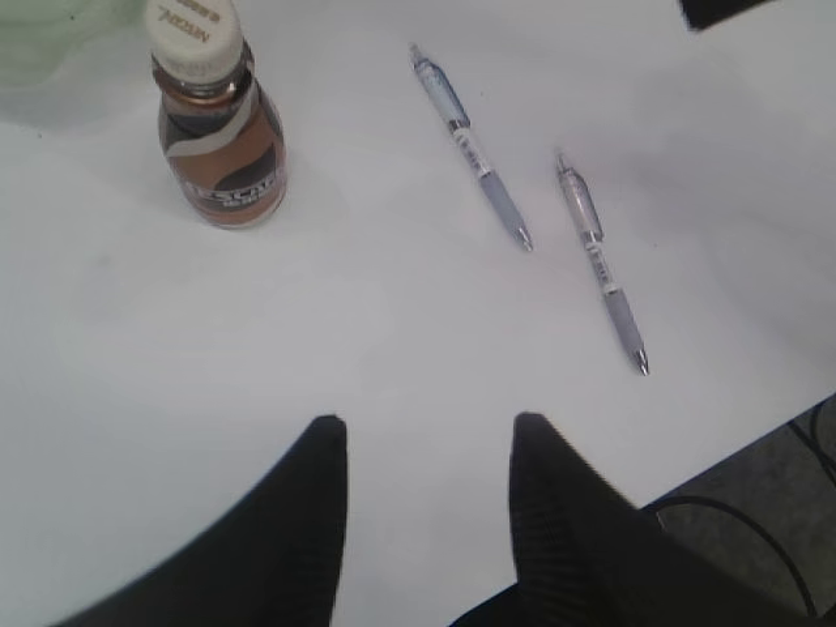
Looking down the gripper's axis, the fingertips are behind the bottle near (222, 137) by 181 mm.
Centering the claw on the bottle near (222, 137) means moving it 88 mm left and 35 mm up.
